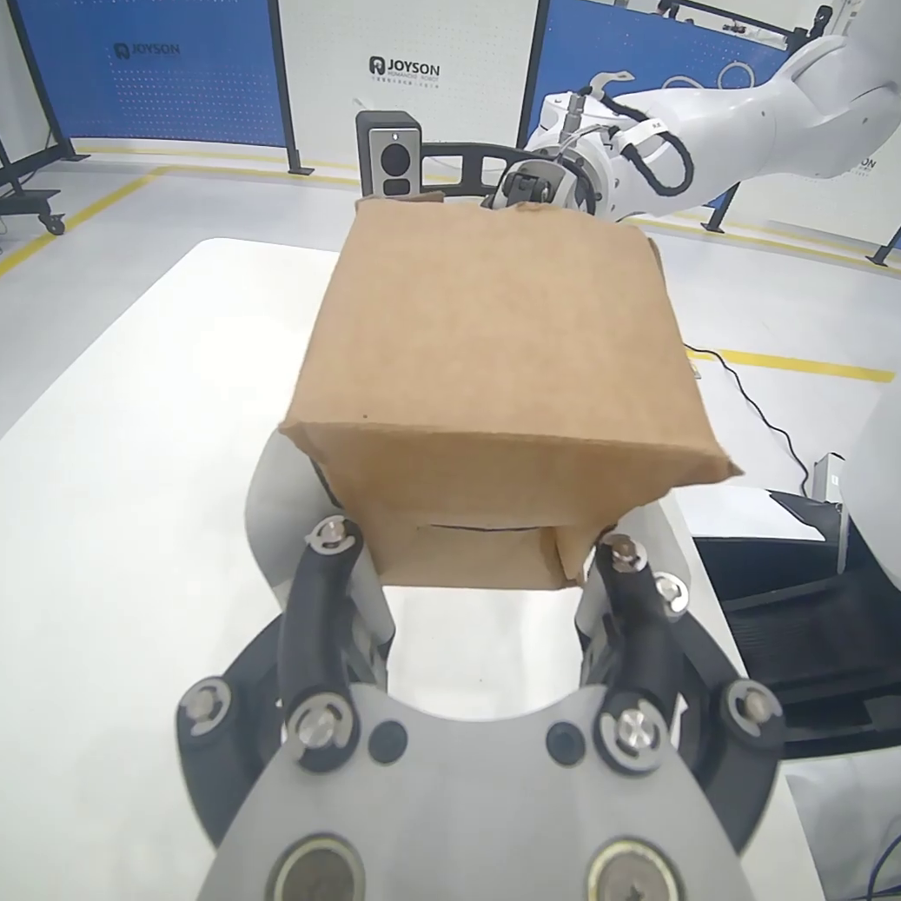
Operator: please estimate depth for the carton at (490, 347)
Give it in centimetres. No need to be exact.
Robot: 8 centimetres
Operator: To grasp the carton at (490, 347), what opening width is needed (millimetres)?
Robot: 74 millimetres
